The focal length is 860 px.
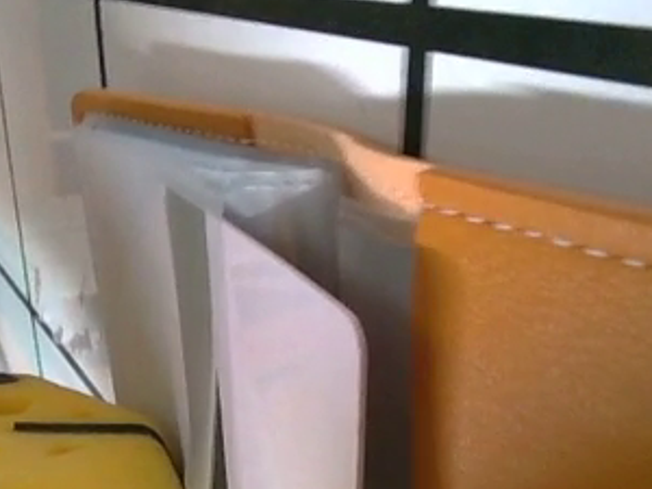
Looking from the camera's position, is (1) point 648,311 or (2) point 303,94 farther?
(2) point 303,94

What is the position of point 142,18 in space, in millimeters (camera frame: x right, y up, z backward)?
(-31, 37, -149)

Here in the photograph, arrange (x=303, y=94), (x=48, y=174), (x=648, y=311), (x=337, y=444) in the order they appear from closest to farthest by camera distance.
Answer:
(x=648, y=311) → (x=337, y=444) → (x=303, y=94) → (x=48, y=174)

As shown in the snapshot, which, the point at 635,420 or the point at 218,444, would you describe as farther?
the point at 218,444

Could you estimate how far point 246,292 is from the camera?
9.3cm

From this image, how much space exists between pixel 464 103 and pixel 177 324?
52mm

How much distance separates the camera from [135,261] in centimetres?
12.5

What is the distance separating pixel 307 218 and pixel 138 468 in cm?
5.4

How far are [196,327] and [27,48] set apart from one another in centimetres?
14.0

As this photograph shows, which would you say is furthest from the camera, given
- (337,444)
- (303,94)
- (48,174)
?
(48,174)

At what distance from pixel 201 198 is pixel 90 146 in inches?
1.58

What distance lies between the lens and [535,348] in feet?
0.23

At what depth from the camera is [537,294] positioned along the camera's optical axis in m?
0.07

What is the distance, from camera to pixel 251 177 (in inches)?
3.66

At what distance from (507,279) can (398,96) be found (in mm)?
27

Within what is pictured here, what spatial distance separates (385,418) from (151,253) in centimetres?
4.3

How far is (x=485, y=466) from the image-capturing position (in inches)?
3.03

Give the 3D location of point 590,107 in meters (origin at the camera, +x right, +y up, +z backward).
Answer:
(0.020, 0.010, -0.068)

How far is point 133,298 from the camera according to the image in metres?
0.13

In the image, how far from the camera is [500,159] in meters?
0.08

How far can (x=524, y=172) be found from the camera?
76mm

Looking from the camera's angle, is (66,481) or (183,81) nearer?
(66,481)

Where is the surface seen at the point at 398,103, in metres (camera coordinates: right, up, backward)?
(0.007, 0.014, -0.090)
